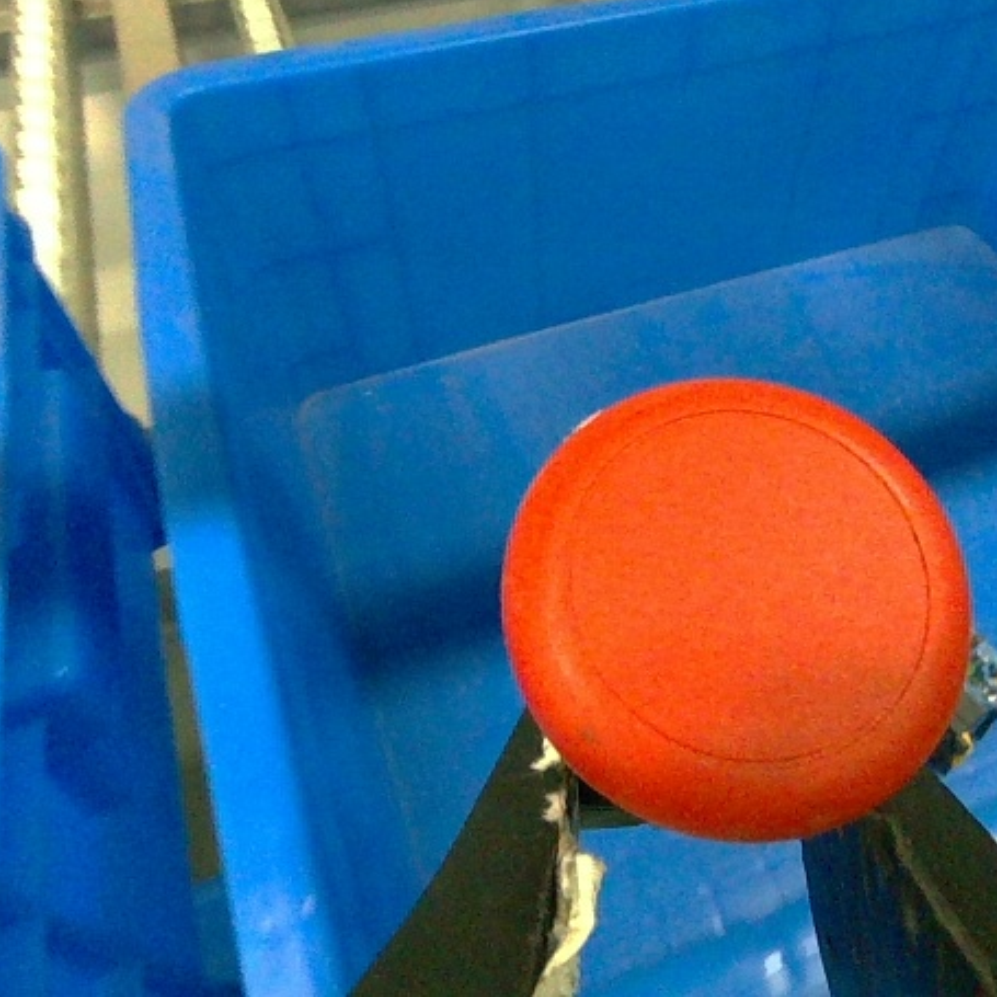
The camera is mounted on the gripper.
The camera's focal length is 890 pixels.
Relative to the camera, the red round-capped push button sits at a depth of 0.064 m.
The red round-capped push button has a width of 0.034 m.
